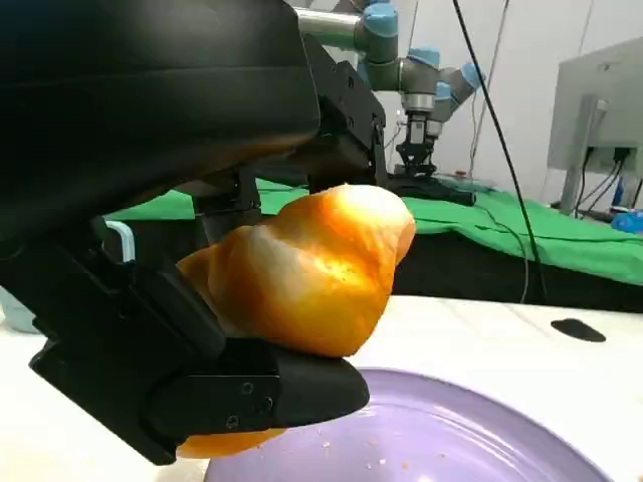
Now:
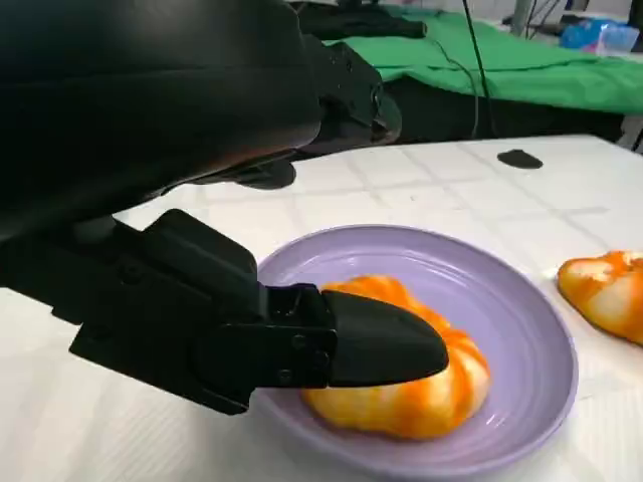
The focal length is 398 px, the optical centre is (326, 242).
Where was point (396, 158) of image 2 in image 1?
[438, 310]
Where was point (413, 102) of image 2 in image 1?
[460, 257]
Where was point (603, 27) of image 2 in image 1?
out of view
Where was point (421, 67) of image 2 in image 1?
[469, 225]
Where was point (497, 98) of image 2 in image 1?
[549, 264]
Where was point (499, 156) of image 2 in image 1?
[554, 323]
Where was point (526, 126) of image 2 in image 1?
[583, 296]
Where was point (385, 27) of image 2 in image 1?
[436, 193]
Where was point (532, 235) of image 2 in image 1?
[602, 417]
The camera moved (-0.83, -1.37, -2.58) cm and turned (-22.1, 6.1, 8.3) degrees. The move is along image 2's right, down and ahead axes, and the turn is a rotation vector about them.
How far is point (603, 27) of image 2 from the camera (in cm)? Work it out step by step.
In image 1: out of view, so can't triangulate
Estimated depth ≈ 79.3 cm
